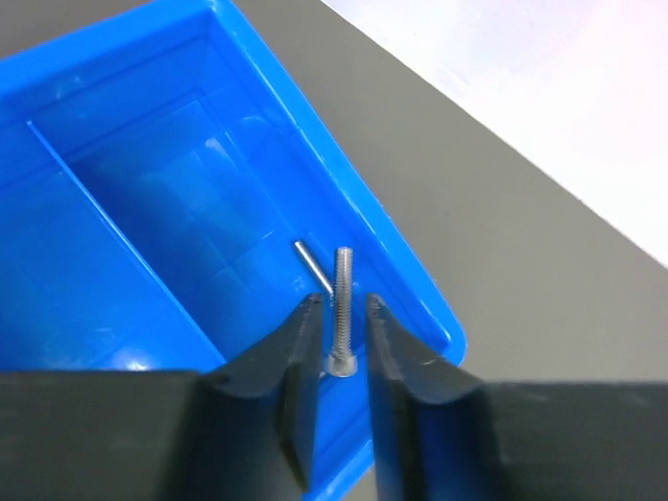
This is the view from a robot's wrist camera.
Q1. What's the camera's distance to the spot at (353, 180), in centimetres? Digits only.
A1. 18.1

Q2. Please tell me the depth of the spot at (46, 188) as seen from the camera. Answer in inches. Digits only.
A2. 7.9

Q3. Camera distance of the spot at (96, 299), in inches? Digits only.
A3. 8.1

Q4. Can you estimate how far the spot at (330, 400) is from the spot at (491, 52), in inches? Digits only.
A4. 9.9

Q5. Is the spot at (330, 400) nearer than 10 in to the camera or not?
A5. Yes

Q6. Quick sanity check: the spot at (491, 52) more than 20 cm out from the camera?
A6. Yes

